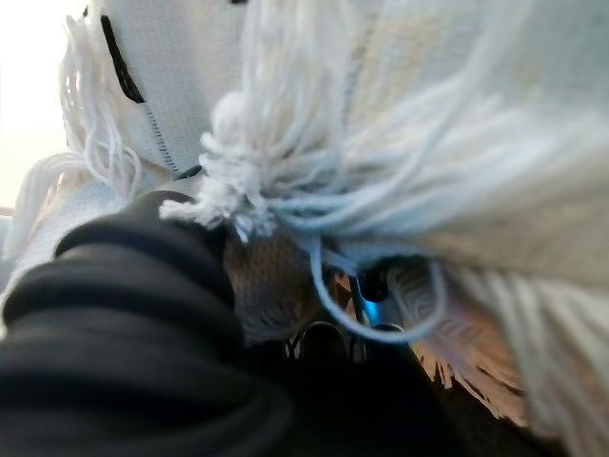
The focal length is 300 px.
I want the depth gap: how far behind the point at (423, 190) is the point at (128, 177)?
1) 2 cm 2) 4 cm
Answer: 2
I want the depth gap: how far behind the point at (578, 89) is the point at (126, 173)?
1) 8 cm 2) 4 cm 3) 2 cm 4) 1 cm
Answer: 2
Compute the norm of the vector from the point at (126, 173) to the point at (279, 82).
1) 7 cm 2) 32 cm 3) 70 cm 4) 14 cm
Answer: 1
What is the depth value of the point at (279, 82)?
1) 5 cm 2) 3 cm 3) 8 cm
Answer: 3
Quick sanity check: the point at (365, 154) more than 15 cm out from the camera?
1) Yes 2) No
Answer: 2
depth from camera for the point at (312, 67)
1) 15 cm 2) 7 cm 3) 4 cm
Answer: 2
How long would a straight line from the point at (128, 177) to the point at (312, 67) be?
1) 7 cm 2) 16 cm
Answer: 1
